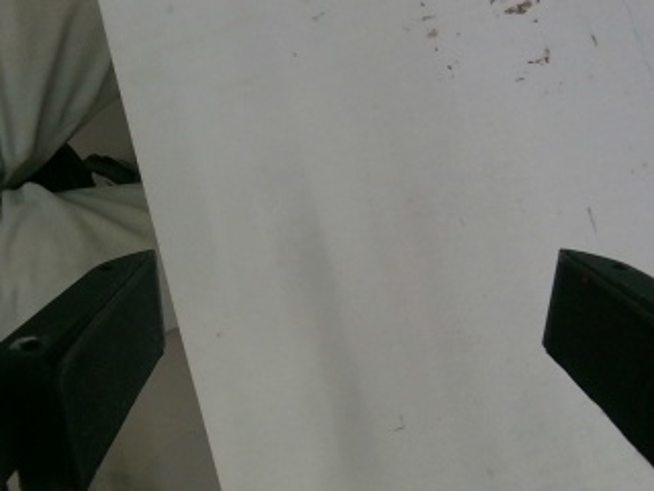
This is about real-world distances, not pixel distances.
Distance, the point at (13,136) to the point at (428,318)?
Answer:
16.5 inches
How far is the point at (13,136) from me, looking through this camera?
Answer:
16.2 inches
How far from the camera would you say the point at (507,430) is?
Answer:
9.4 inches
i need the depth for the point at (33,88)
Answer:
15.9 inches
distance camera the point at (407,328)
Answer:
9.6 inches
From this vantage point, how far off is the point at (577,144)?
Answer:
10.1 inches
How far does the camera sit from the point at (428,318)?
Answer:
9.6 inches
